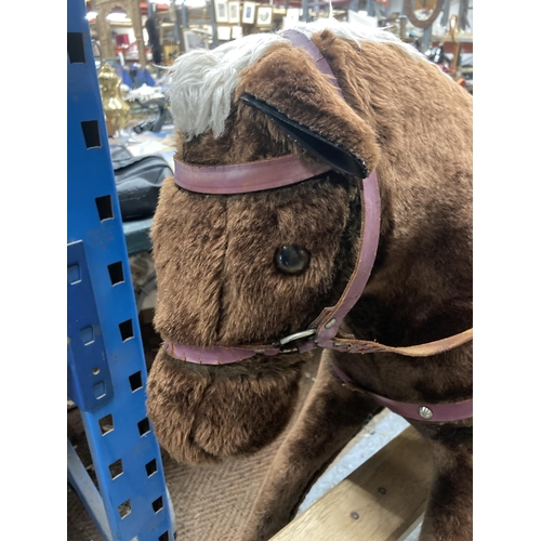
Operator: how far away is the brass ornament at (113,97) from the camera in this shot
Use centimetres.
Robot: around 268.9 centimetres
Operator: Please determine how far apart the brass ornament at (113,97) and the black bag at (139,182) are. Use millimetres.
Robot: around 972 millimetres
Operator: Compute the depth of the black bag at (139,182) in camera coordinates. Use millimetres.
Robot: around 1875 millimetres
